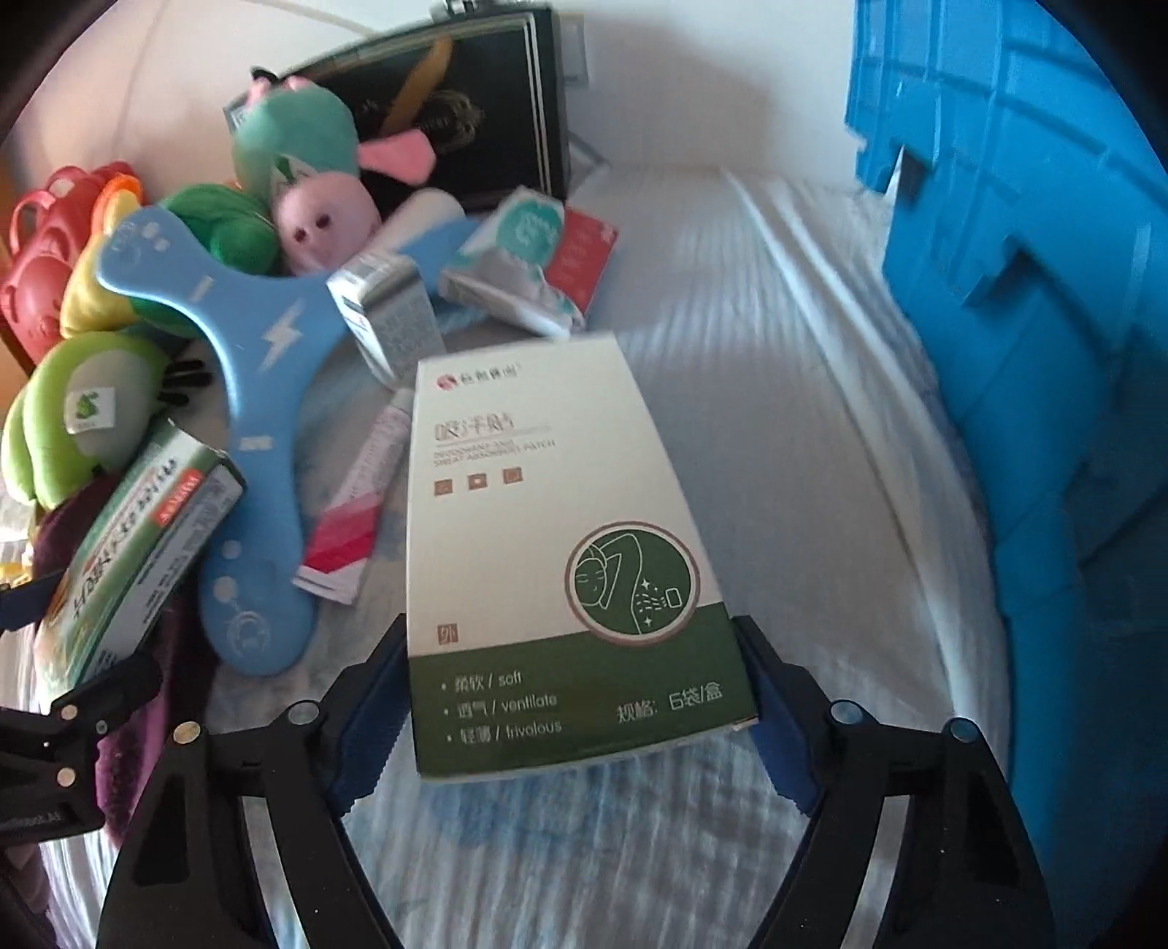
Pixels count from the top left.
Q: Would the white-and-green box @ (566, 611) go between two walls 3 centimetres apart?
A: No.
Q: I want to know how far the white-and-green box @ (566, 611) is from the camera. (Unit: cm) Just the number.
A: 9.9
